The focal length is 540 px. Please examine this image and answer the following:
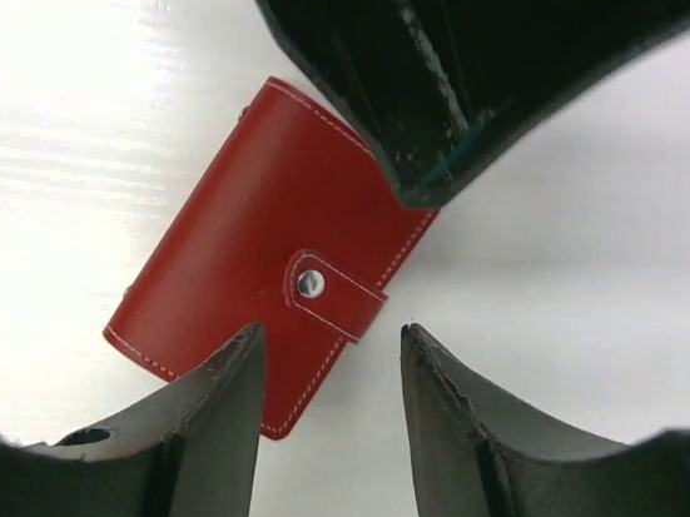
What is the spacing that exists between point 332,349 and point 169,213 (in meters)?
0.08

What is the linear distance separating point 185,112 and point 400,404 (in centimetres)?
14.1

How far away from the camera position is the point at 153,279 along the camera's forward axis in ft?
0.57

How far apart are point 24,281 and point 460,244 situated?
0.532 feet

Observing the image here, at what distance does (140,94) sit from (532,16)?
142mm

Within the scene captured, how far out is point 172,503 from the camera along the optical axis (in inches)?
2.52

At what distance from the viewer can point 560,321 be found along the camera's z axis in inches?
9.30

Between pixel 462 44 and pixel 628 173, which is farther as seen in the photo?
pixel 628 173

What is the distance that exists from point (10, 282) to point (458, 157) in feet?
0.51

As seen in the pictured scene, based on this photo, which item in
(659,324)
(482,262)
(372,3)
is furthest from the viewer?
(659,324)

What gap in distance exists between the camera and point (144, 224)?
0.19 m

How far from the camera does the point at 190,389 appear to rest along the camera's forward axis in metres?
0.10

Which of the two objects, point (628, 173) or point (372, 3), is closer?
point (372, 3)

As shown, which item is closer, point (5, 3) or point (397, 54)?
point (397, 54)

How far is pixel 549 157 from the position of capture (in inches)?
8.91

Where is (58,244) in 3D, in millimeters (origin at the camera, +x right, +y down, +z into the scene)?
(-99, -5, 186)

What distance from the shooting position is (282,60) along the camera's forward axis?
197 millimetres

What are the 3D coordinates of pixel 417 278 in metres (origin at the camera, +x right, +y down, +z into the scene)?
(0.029, 0.008, 0.218)

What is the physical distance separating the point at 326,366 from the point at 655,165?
0.17m

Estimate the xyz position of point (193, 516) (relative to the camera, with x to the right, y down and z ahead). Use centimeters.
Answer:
(-2.1, 3.6, 7.3)

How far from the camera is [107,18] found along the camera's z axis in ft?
0.60

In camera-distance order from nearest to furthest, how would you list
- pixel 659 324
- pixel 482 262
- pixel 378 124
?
pixel 378 124
pixel 482 262
pixel 659 324

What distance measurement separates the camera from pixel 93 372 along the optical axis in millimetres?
193
